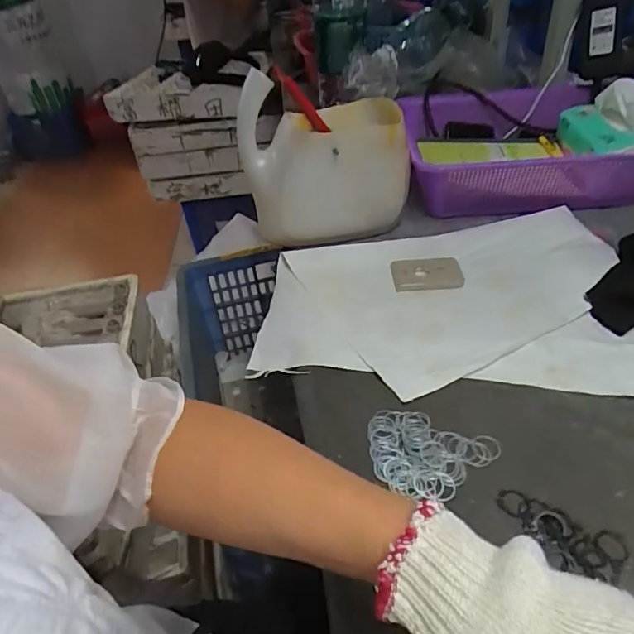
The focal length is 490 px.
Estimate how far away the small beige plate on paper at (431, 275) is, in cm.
56.9
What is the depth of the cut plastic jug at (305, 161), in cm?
61.6
